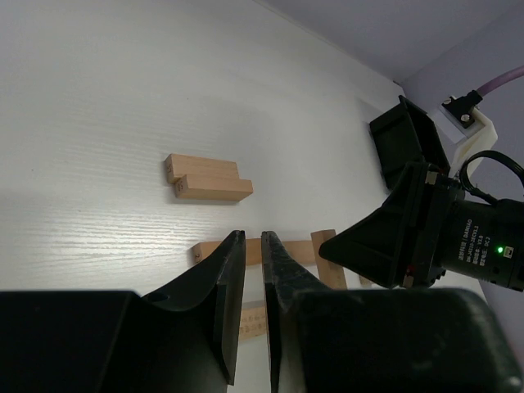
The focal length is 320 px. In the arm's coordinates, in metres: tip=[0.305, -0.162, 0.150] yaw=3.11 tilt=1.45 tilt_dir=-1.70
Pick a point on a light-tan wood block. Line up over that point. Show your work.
Light-tan wood block: pixel (332, 276)
Going straight down, the gripper lands at: (143, 296)
Error right in the picture ≈ 0.157 m
Error up in the picture ≈ 0.031 m
Picture right, in the arm's axes = (cos(yaw), sin(yaw)) = (cos(3.11), sin(3.11)) = (-1.000, 0.032)
Picture up, in the arm's axes = (-sin(yaw), cos(yaw)) = (-0.032, -1.000)
Move = error right × picture right + error up × picture up = 0.157 × (-1.000, 0.032) + 0.031 × (-0.032, -1.000) = (-0.158, -0.026) m
Goal = tip + move = (0.305, -0.162) + (-0.158, -0.026) = (0.147, -0.188) m
Distance to move = √((-0.158)² + (-0.026)²) = 0.160 m
Already lined up (within 0.02 m)? 0.160 ≥ 0.02, so no
